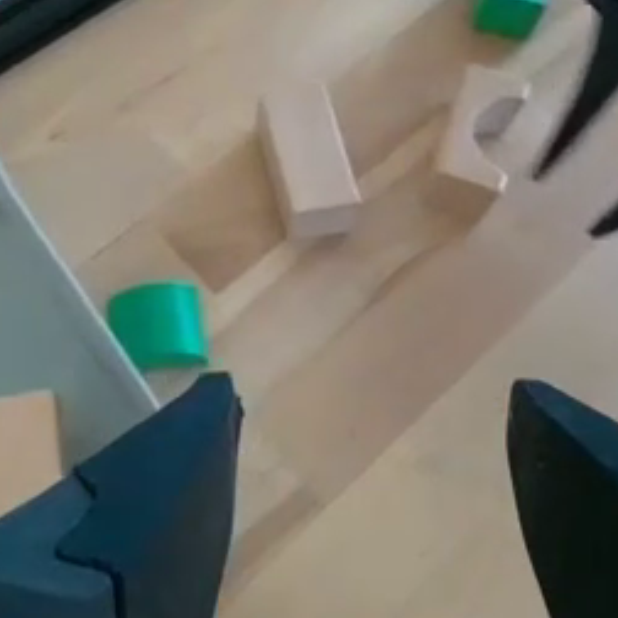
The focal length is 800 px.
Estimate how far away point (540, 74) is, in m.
0.403
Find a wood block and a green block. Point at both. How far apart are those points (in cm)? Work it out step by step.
Wood block: at (15, 454), depth ≈ 25.7 cm
Green block: at (158, 322), depth ≈ 31.2 cm
Difference in the image plane ≈ 5.4 cm
Depth difference = 31.2 − 25.7 = 5.5 cm
Straight-line distance = √(difference in the image plane² + depth difference²) = √(5.4² + 5.5²) = 7.7 cm
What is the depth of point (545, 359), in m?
0.342
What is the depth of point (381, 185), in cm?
36.7
